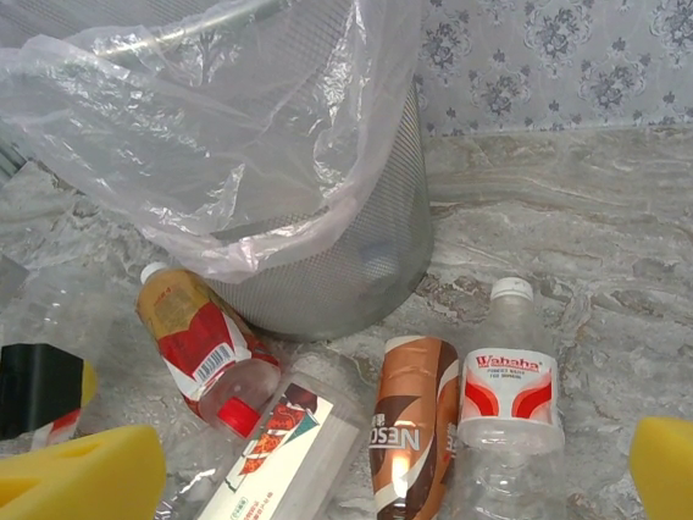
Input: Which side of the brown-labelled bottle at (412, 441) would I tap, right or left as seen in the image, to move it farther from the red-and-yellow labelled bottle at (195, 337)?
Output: left
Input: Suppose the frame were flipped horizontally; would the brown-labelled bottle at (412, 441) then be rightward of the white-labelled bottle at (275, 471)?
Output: no
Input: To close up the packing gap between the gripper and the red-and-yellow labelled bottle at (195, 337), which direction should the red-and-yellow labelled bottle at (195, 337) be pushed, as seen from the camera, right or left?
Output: right
